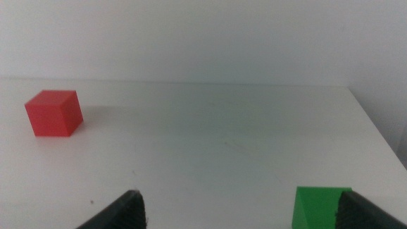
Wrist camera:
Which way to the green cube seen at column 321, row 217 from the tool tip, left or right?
right

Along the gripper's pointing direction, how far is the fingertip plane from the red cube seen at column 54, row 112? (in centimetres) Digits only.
31.7

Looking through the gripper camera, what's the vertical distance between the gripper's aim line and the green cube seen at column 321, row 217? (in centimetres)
down: 8.2

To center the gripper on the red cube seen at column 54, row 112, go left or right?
left

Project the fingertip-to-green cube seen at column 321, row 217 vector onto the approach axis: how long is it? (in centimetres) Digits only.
11.5

